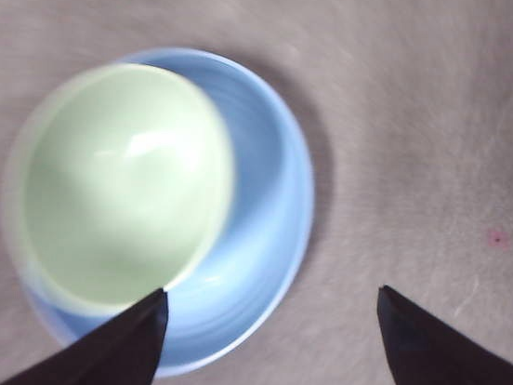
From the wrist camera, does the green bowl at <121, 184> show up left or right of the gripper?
Confirmed: left.

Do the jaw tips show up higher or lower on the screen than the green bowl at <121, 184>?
In the image, the jaw tips appear lower than the green bowl at <121, 184>.

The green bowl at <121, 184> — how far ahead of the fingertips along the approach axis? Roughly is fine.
Estimated 0.18 m.

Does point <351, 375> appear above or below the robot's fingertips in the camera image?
Point <351, 375> appears below the robot's fingertips in the camera image.

